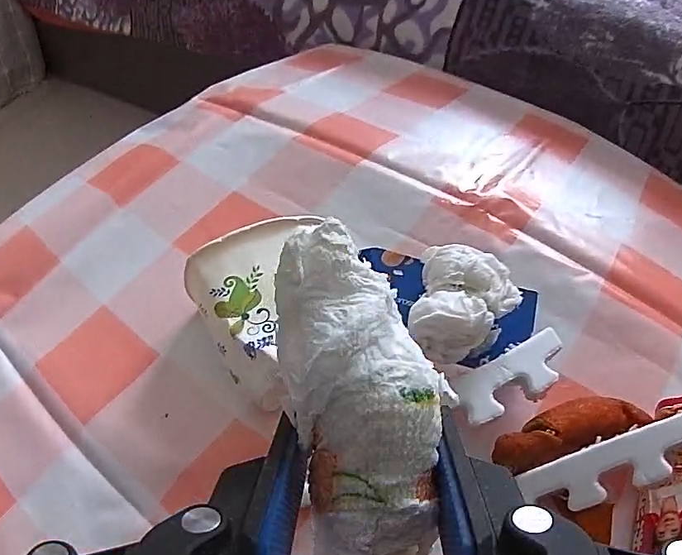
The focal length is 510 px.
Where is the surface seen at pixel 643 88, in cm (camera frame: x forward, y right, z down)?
(36.0, 25.7, -16.7)

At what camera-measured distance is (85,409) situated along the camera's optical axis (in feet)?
0.760

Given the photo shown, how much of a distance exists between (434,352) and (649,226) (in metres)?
0.208

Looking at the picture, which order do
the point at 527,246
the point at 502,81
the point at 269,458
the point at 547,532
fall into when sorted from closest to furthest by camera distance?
the point at 547,532, the point at 269,458, the point at 527,246, the point at 502,81

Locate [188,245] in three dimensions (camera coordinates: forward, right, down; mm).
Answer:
(302, -93, -20)

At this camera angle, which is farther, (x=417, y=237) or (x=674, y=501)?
(x=417, y=237)

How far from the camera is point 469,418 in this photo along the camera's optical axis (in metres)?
0.198

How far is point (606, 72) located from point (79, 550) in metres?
0.500

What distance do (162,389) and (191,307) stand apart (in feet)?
0.168

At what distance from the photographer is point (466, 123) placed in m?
0.375

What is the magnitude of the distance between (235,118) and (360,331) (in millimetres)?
325

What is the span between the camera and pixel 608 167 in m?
0.349

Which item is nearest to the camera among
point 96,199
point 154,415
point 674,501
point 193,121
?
point 674,501

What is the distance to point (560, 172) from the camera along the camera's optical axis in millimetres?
336

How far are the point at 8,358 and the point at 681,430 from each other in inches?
13.41

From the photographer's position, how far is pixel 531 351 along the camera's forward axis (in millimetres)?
216

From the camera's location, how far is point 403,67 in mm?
454

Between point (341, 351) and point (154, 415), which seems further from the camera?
point (154, 415)

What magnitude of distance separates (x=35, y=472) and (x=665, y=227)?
41.5 centimetres

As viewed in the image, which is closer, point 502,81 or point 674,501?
point 674,501

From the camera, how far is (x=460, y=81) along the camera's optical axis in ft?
1.424

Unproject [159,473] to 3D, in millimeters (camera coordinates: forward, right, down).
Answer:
(211, -84, 89)

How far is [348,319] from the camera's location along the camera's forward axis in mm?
102
